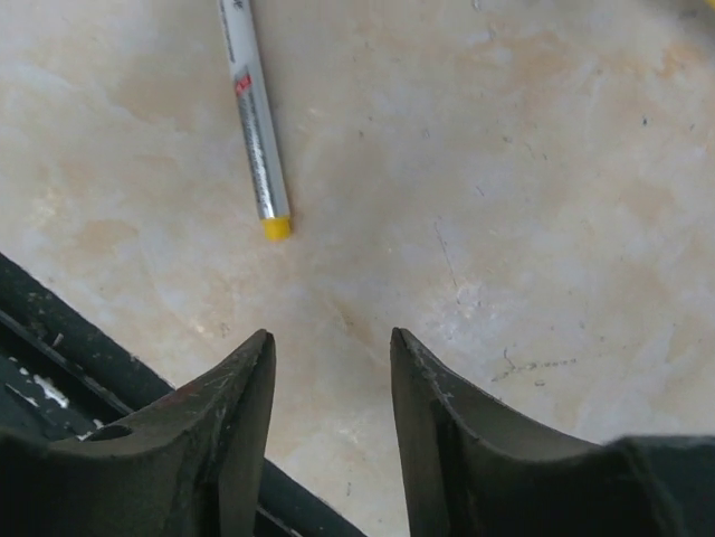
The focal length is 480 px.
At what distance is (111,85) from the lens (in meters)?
0.166

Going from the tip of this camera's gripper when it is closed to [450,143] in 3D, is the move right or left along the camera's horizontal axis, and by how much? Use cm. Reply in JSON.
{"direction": "right", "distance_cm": 4.0}

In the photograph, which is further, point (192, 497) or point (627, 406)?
point (627, 406)

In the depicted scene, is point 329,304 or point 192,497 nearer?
point 192,497

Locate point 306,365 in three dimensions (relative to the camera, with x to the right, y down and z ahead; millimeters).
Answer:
(-19, 37, 183)

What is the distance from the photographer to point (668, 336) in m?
0.182

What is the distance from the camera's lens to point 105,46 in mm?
164

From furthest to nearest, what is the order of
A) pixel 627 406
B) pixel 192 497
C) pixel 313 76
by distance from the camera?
pixel 627 406, pixel 313 76, pixel 192 497

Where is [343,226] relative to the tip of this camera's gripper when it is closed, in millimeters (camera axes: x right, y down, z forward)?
(3, -37, 26)

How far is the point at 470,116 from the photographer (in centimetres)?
16.9

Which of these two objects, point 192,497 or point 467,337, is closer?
point 192,497

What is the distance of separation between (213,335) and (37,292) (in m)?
0.070

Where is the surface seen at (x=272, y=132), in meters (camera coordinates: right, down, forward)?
(-0.030, -0.047, 0.166)

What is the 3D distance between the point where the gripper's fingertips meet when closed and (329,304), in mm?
32

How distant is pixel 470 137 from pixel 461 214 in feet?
0.088

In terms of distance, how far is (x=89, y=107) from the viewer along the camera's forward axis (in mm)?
167

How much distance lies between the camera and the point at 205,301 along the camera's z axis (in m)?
0.179

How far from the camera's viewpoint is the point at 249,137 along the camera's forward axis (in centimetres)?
16.6

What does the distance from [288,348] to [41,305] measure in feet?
0.316

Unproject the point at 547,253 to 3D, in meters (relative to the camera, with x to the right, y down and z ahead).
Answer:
(0.069, -0.005, 0.177)

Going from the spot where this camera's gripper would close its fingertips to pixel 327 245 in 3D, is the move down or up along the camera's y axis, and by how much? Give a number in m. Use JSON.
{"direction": "up", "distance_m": 0.030}

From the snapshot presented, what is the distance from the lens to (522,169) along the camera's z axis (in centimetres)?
17.2

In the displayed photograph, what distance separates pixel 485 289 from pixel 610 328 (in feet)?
0.163

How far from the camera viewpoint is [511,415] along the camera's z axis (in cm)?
8.5

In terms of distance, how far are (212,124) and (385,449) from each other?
5.42 inches

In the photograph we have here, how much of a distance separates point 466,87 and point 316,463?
0.151m

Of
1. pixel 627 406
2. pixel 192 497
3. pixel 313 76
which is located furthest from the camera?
pixel 627 406
